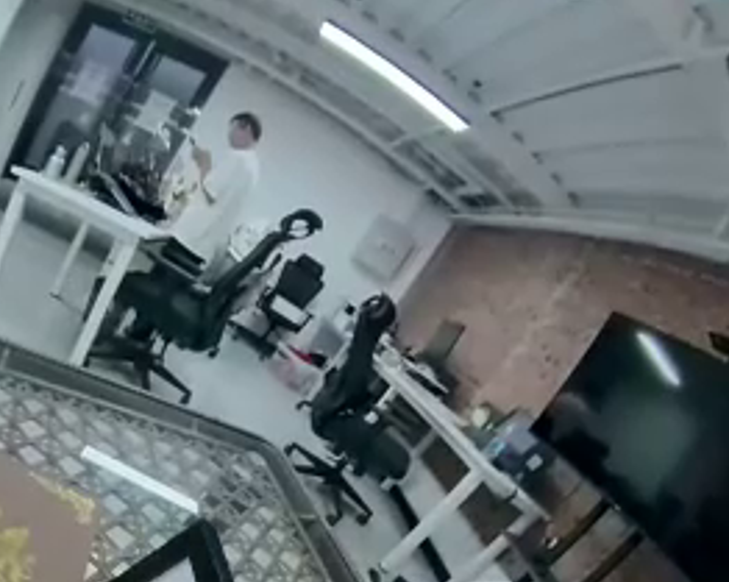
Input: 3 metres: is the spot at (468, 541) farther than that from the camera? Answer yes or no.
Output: No.
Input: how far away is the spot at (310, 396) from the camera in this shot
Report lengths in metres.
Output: 3.953 metres.
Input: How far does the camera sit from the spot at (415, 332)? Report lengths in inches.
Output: 179.4 inches.
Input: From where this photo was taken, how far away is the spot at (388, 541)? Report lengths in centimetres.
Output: 229.4 centimetres.
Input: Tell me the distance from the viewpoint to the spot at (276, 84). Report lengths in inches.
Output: 189.0 inches.
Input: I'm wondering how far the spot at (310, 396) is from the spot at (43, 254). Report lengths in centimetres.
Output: 272.9 centimetres.
